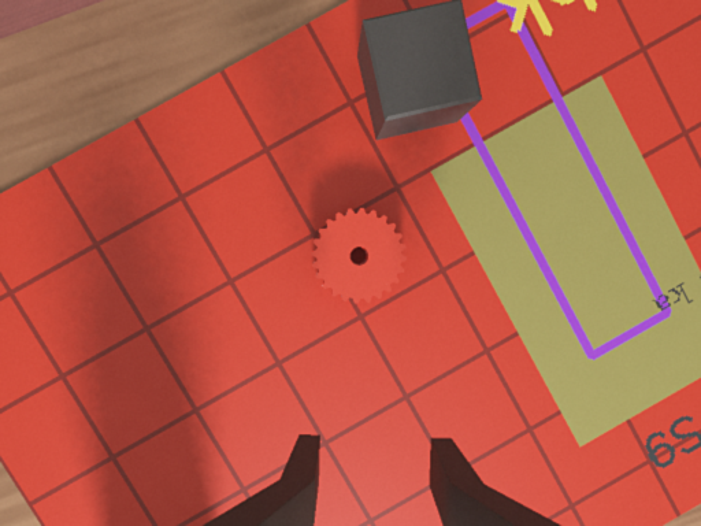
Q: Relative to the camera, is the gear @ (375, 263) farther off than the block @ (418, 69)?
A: yes
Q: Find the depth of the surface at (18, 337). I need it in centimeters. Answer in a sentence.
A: From where the picture was taken, the surface at (18, 337) is about 17.8 cm away.
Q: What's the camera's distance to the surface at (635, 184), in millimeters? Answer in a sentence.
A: From where the picture was taken, the surface at (635, 184) is about 186 mm away.
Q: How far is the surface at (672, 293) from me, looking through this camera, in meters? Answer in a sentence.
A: From the lens, the surface at (672, 293) is about 0.189 m away.
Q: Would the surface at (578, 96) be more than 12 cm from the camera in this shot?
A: yes
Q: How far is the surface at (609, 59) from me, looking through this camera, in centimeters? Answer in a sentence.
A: The z-distance from the camera to the surface at (609, 59) is 18.3 cm.
